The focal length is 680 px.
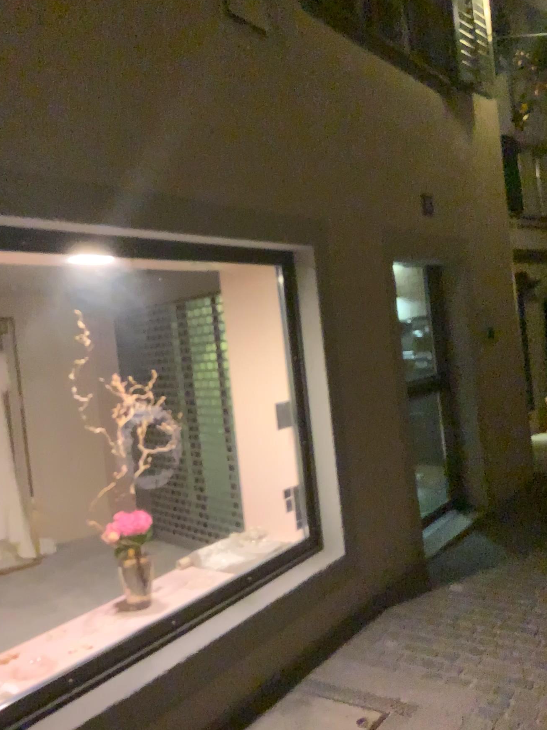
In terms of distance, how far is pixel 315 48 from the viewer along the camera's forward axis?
12.7 ft

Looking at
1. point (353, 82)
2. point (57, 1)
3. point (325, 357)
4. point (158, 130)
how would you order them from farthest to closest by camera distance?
point (353, 82) → point (325, 357) → point (158, 130) → point (57, 1)

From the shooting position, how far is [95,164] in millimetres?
2489

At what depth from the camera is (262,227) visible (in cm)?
334

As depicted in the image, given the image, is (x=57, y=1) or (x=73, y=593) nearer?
(x=57, y=1)

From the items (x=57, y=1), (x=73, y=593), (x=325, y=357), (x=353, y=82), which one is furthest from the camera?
(x=73, y=593)

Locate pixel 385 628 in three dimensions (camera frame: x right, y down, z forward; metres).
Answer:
(0.59, 1.39, 3.63)

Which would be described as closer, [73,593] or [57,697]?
[57,697]

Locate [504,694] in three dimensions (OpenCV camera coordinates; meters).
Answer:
(0.98, 1.40, 2.93)

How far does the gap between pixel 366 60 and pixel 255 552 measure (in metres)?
3.18

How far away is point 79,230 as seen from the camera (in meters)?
2.42

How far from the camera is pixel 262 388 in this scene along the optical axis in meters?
3.97

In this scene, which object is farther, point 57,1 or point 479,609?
point 479,609

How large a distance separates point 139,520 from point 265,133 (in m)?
2.00

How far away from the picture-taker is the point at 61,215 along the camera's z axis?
235 centimetres

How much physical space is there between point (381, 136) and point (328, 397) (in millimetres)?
1925

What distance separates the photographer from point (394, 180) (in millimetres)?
4631

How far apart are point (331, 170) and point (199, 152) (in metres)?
1.17

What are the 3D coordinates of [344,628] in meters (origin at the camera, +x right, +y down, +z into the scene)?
(0.38, 1.40, 3.66)

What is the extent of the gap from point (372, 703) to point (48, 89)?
108 inches

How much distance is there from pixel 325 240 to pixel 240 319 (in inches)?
27.5

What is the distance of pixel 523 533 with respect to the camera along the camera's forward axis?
5038 mm

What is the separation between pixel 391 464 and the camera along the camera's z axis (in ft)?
13.8
